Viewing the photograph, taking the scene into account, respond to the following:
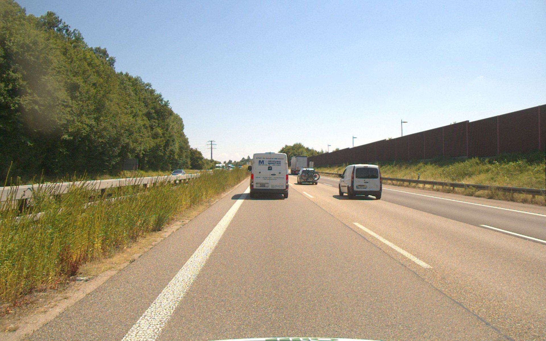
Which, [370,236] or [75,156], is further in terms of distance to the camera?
[75,156]

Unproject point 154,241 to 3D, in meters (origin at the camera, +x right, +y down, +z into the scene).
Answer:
(-2.62, 1.50, 9.80)

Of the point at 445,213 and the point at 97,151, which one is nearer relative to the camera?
the point at 445,213

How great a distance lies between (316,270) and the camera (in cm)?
696

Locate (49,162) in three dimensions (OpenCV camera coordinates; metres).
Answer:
(-27.33, -0.62, 55.10)

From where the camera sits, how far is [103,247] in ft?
25.9

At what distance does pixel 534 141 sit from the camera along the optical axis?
3594 centimetres

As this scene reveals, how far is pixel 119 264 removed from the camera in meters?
7.46

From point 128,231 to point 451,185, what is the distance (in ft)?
95.0

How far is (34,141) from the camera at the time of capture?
51.6 m

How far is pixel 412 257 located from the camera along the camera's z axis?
8132mm

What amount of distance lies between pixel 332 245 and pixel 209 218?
18.7 feet

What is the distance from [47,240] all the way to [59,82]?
4795 cm

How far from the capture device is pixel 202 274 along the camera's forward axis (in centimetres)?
660

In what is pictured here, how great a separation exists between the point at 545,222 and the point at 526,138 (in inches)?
1022

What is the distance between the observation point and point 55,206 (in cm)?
739

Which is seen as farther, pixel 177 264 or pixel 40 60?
pixel 40 60

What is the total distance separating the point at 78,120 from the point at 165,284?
54992 mm

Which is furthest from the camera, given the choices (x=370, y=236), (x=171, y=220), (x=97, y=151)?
(x=97, y=151)

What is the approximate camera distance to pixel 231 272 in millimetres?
6730

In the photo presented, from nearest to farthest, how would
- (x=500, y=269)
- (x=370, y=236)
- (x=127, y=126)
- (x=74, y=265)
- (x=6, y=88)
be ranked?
(x=74, y=265) → (x=500, y=269) → (x=370, y=236) → (x=6, y=88) → (x=127, y=126)

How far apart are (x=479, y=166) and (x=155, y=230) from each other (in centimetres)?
3409

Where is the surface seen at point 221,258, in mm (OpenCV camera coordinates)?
(-955, 1476, 7823)
